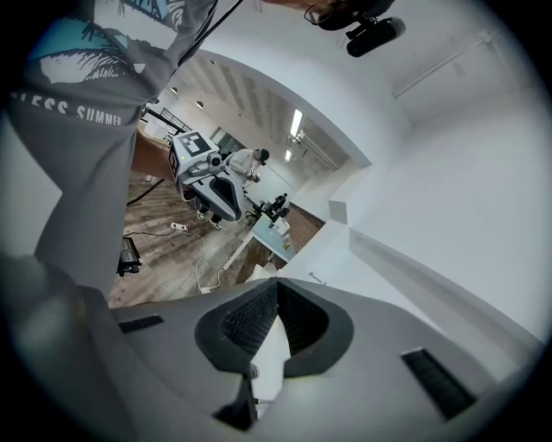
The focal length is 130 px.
Along the camera's viewing axis, pixel (288, 179) is 16.2 ft out.
In the real scene, pixel (332, 167) and pixel (229, 268) are separated by 9.9 ft, point to point.
In this photo, of pixel (229, 268) and pixel (209, 186), the more distant one is pixel (229, 268).
